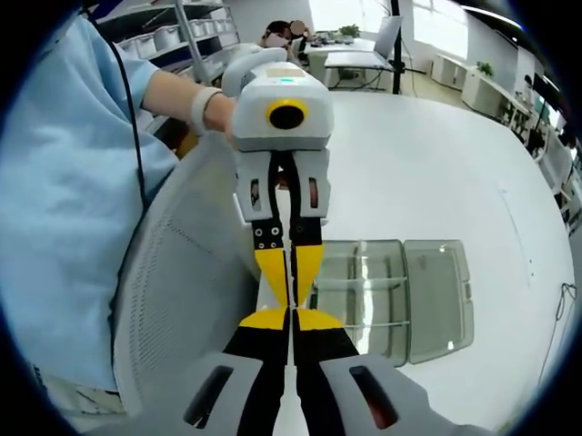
Farther one, the box at 435,289 or the spot at 295,147? -> The box at 435,289
depth of the spot at 173,203
In metres, please. No need to be exact. -> 0.22 metres
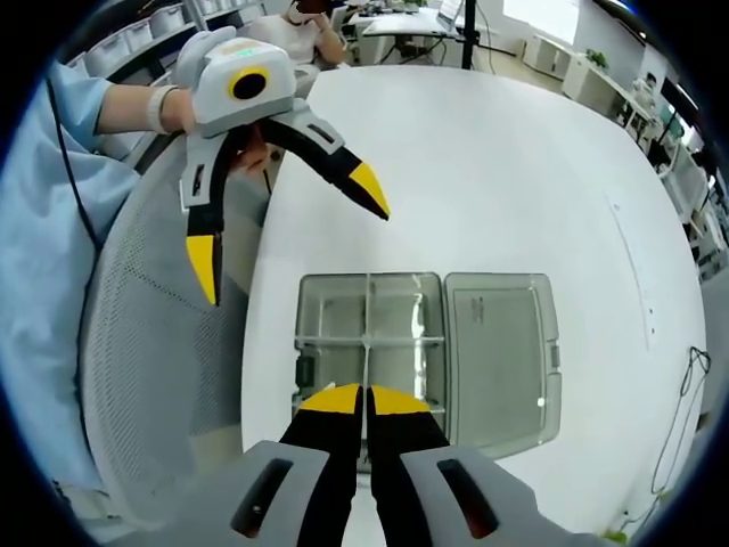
Farther one, the spot at 480,154 or the spot at 211,327? -> The spot at 480,154
depth of the divider at 367,312
In metres, please. No need to be exact. -> 0.23 metres
